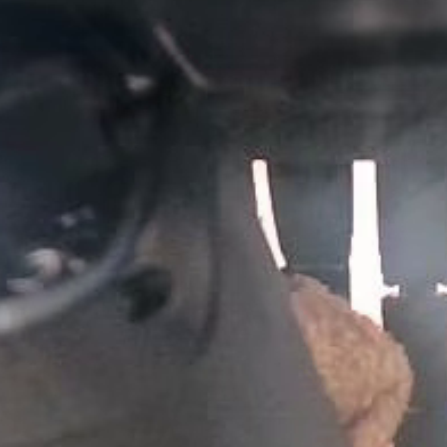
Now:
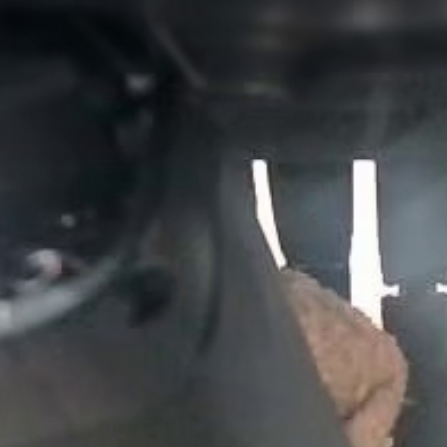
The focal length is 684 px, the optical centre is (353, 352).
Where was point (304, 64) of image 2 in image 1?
on the gripper
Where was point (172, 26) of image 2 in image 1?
on the gripper
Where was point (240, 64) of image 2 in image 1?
on the gripper
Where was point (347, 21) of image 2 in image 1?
on the gripper
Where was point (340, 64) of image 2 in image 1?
on the gripper
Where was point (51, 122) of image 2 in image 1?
on the gripper
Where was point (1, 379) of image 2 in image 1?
on the gripper
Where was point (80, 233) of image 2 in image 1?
on the gripper
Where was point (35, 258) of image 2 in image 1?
on the gripper
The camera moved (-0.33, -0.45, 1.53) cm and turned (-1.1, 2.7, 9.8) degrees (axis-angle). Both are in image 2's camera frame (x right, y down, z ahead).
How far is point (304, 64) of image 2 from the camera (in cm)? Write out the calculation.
Match in image 1: it moves with the camera, so can't triangulate
Depth ≈ 5.5 cm
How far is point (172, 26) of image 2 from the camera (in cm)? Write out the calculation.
Match in image 1: it moves with the camera, so can't triangulate
Depth ≈ 5.2 cm
